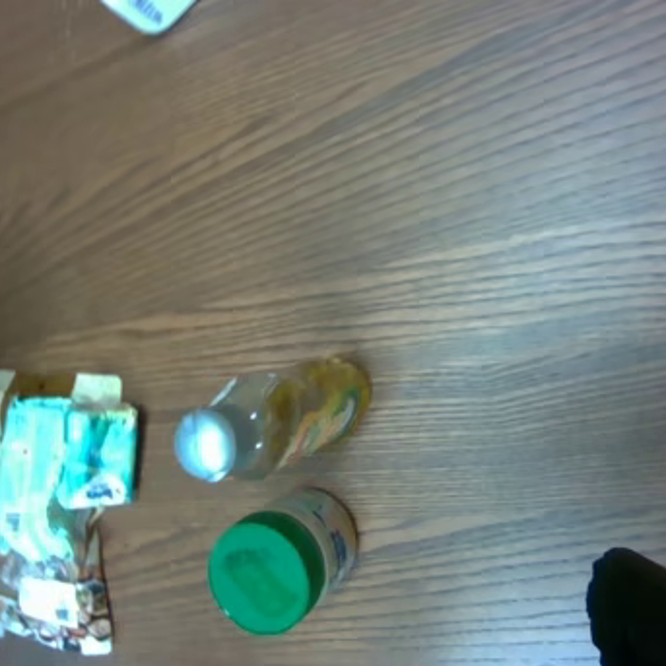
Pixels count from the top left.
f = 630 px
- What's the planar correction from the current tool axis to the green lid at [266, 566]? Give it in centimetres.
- 1.4 centimetres left, then 18.7 centimetres down
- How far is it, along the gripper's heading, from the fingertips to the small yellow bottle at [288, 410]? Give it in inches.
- ~7.5 inches
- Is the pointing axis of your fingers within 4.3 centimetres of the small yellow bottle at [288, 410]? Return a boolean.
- false
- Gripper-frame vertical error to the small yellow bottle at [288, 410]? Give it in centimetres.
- 8.3 centimetres down
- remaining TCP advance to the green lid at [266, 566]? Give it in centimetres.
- ~19.7 centimetres
